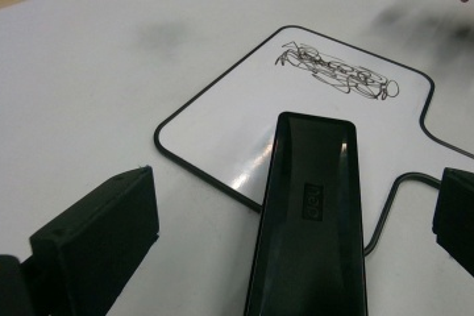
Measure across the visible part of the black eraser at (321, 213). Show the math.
True span ~ 4.8 cm
Endpoints: (262, 213), (360, 213)
Span in pixels = 360 - 262 = 98 px
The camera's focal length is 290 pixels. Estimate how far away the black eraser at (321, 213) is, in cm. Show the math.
Distance = focal length * true span / span in pixels = 290 * 4.8 / 98 = 14.2 cm
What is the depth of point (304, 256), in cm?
12.7
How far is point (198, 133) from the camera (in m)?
0.204
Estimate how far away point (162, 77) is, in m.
0.245
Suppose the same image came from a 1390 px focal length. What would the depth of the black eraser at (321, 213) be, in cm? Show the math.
Distance = focal length * true span / span in pixels = 1390 * 4.8 / 98 = 68.1 cm
